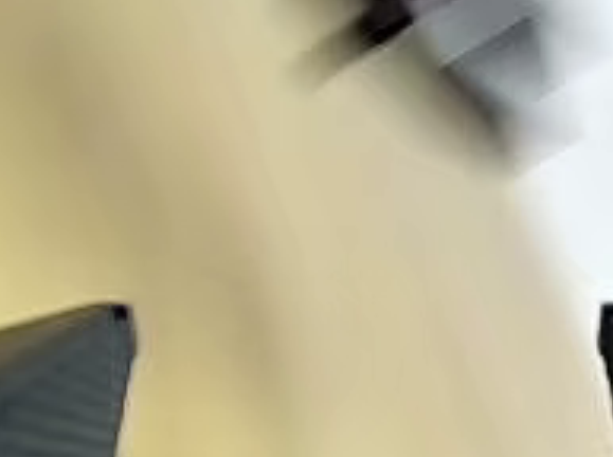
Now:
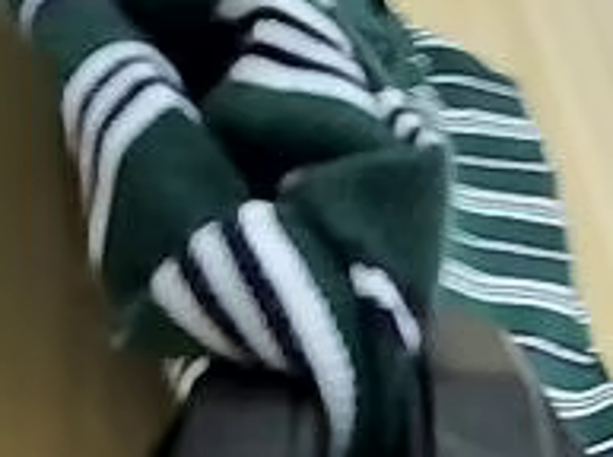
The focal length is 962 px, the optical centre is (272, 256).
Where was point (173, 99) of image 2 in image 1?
moved
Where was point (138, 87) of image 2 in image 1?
moved
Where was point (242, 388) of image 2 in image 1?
on the gripper
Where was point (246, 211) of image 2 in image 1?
moved
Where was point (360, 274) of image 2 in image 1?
moved
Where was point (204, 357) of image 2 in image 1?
on the gripper
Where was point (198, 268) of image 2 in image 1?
moved
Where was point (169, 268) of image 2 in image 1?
moved
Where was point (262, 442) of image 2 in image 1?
on the gripper
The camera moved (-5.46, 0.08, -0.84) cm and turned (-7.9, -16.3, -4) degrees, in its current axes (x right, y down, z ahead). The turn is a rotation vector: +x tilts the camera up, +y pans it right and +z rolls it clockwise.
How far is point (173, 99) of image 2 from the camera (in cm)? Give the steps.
Same point in image 1: it moved, so can't triangulate
Depth ≈ 9.6 cm
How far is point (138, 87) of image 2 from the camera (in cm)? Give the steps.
Same point in image 1: it moved, so can't triangulate
Depth ≈ 9.8 cm
